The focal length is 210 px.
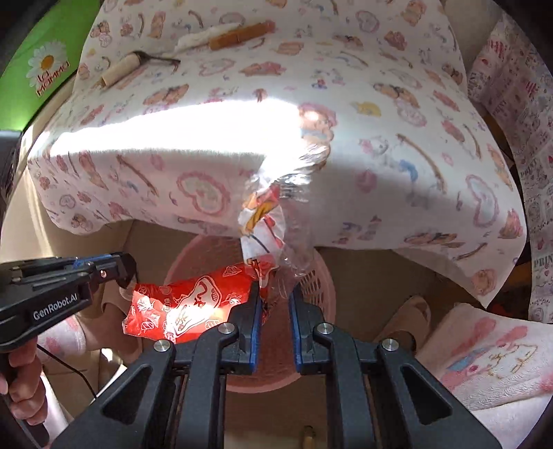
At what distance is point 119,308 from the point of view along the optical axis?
39.3 centimetres

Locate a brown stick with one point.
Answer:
[242,35]

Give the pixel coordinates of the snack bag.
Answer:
(194, 304)

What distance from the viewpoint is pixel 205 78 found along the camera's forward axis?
0.12 metres

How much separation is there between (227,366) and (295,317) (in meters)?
0.04

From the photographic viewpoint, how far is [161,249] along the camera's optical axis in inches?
20.30

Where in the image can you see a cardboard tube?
[119,71]

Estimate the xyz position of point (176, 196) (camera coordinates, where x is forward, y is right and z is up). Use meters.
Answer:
(0.120, -0.062, 0.023)

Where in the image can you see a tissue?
(197, 40)

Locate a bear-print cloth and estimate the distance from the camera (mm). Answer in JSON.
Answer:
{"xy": [346, 145], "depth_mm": 88}

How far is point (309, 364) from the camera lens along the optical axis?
0.06 meters

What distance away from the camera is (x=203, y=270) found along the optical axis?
0.34 metres

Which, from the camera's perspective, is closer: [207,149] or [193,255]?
[207,149]

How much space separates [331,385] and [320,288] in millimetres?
247

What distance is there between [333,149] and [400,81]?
5.00 inches

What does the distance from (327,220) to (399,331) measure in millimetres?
422

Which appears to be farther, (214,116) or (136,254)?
(136,254)

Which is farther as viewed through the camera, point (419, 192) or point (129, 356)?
point (129, 356)

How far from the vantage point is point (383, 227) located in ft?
0.35

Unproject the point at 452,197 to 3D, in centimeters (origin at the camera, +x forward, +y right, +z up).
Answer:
(8.0, 9.0, 1.8)

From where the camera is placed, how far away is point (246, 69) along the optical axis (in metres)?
0.12

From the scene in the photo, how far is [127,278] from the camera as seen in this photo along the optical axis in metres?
0.15

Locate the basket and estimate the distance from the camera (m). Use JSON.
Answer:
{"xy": [318, 287], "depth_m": 0.299}
